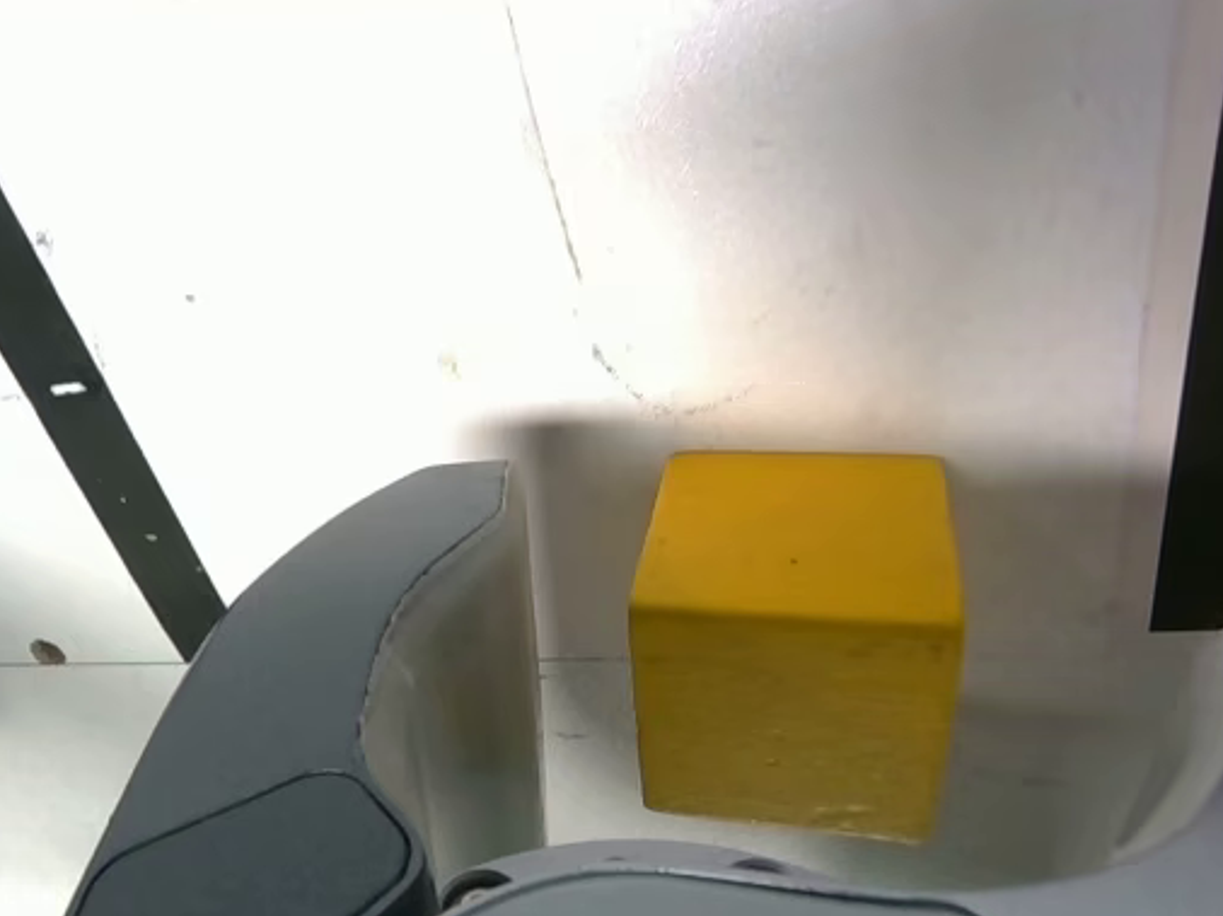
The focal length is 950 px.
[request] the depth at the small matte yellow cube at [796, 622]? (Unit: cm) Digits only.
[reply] 11.6
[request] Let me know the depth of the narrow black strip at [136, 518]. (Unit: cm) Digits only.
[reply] 19.3
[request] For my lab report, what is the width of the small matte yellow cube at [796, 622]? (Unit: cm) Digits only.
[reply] 4.0
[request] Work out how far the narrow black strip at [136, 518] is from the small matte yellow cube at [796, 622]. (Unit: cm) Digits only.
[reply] 13.7
